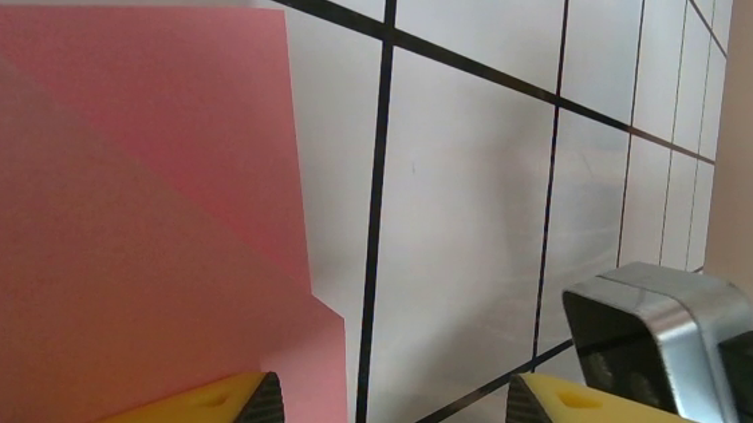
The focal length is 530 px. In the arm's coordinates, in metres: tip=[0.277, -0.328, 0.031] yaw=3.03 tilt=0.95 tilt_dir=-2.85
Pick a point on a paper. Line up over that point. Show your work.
Paper: at (121, 228)
Spot straight below the gripper: (302, 361)
Error right in the picture ≈ -0.035 m
Error up in the picture ≈ 0.033 m
Picture right, in the arm's axes = (cos(yaw), sin(yaw)) = (cos(3.03), sin(3.03)) = (-0.994, 0.111)
Picture up, in the arm's axes = (-sin(yaw), cos(yaw)) = (-0.111, -0.994)
Move = error right * picture right + error up * picture up = -0.035 * (-0.994, 0.111) + 0.033 * (-0.111, -0.994) = (0.031, -0.037) m
Goal = tip + move = (0.277, -0.328) + (0.031, -0.037) = (0.308, -0.365) m
Length of the move = sqrt(0.031^2 + (-0.037)^2) = 0.048 m
Lined up to begin with (within 0.02 m)? 0.048 >= 0.02, so no
